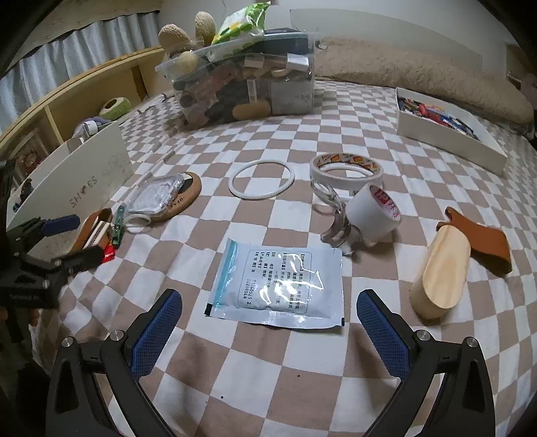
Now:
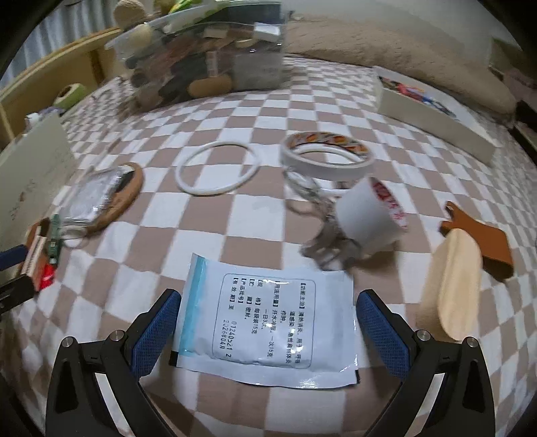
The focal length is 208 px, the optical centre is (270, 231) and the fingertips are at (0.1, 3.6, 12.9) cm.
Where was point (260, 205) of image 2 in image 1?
[293, 207]
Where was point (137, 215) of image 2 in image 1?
[197, 211]
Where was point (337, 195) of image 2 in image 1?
[350, 200]
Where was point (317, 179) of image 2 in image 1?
[336, 189]
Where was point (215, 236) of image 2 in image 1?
[260, 227]
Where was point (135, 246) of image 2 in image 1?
[196, 233]
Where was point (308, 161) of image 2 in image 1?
[329, 176]
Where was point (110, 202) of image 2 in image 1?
[173, 200]
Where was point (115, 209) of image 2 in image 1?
[178, 206]
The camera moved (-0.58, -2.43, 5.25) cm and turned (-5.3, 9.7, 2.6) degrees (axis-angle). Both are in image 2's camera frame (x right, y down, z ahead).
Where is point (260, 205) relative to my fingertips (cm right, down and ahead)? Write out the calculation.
In image 1: (293, 207)
Lens distortion: small
With the camera's turn undone = (293, 207) rotated by (5.3, -9.7, -2.6) degrees = (256, 187)
Parallax in y = 187 - 205 = -18 px
Pixels from centre = 187 - 231 = -44 px
Depth = (focal length * move down - pixels from centre * move ahead) / parallax = (208 * (-2.43) - (-44) * 5.25) / (-18) = (-505.44 - (-231)) / (-18) = -274.44 / (-18) = 15.2 cm
Right of the camera = (x - centre x) * depth / focal length = (260 - 270) * 15.2 / 208 = -0.7 cm
Down from the camera = (y - centre y) * depth / focal length = (205 - 231) * 15.2 / 208 = -1.9 cm
From the fingertips = (right, down, depth) - fingertips = (-0.7, -1.9, 15.2) - (0.1, 3.6, 12.9) = (-0.8, -5.5, 2.3) cm
Would the fingertips close on that exact spot? no
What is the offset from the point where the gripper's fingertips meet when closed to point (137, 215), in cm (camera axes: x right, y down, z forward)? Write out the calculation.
In image 1: (197, 211)
Lens distortion: too large to triangulate
Depth: about 15.4 cm
Right of the camera: about -11.5 cm
Down from the camera: about -1.4 cm
From the fingertips = (right, down, depth) - fingertips = (-11.5, -1.4, 15.4) - (0.1, 3.6, 12.9) = (-11.6, -5.0, 2.5) cm
Would the fingertips close on that exact spot? no
